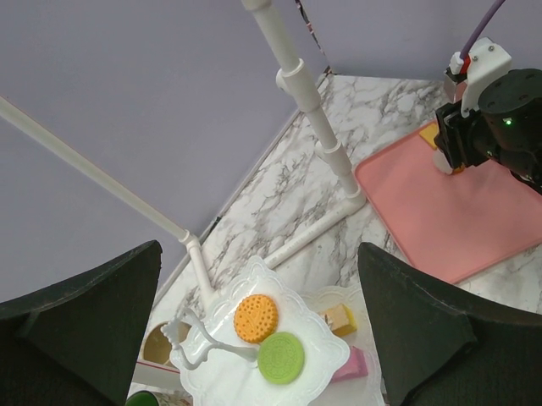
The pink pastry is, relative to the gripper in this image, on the right.
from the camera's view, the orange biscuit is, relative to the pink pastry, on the left.
